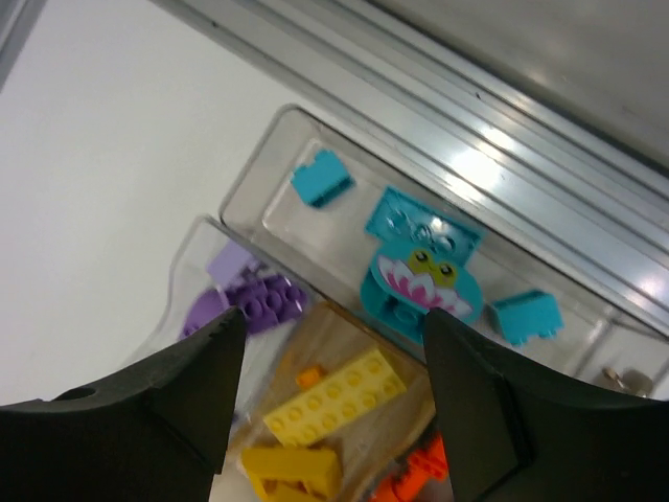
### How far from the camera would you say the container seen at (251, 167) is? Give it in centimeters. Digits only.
28.6

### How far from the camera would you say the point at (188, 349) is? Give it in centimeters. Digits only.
10.1

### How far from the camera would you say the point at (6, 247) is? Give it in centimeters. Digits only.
32.7

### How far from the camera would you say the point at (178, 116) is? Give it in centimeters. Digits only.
29.6

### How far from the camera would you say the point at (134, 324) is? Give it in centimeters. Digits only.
30.5

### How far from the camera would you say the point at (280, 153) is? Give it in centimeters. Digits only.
28.2

